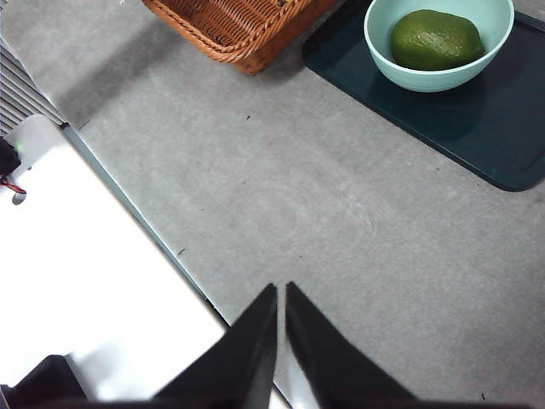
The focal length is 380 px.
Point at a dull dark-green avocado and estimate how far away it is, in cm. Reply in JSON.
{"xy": [436, 39], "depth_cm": 32.4}
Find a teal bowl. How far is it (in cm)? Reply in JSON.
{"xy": [438, 77], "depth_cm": 31.2}
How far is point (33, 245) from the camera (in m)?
0.413
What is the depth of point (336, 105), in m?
0.389
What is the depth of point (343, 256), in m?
0.329
